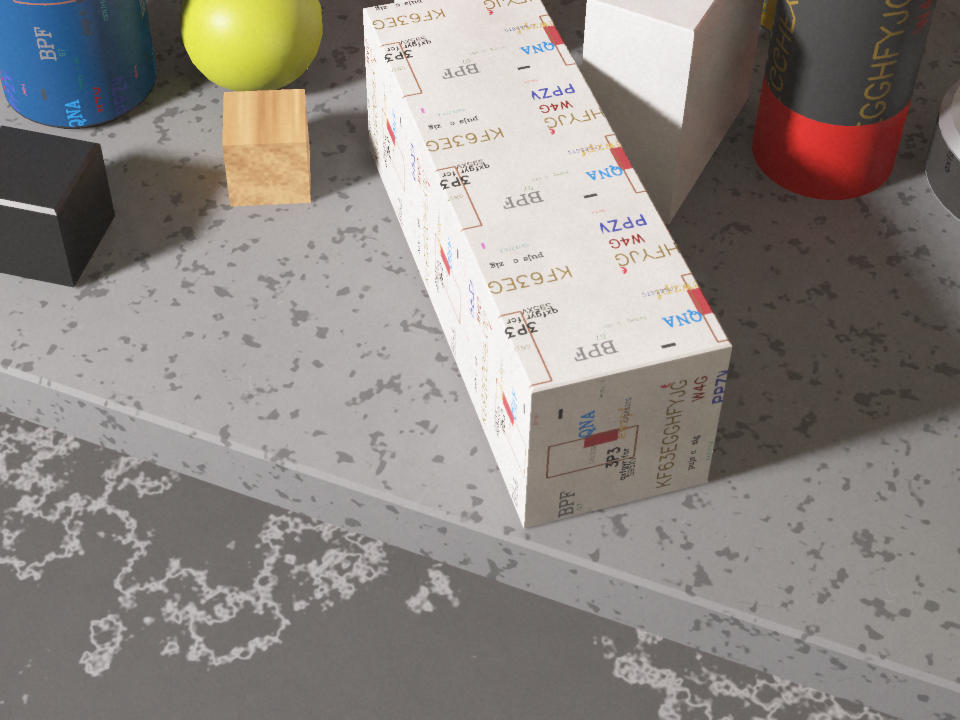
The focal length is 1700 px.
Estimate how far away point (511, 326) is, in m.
0.550
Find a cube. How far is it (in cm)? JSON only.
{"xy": [51, 205], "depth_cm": 63.2}
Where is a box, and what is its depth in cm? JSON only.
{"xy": [542, 257], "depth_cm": 57.1}
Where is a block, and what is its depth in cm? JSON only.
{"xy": [266, 147], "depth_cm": 67.1}
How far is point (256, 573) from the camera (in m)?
1.668
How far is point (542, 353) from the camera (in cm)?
54.3
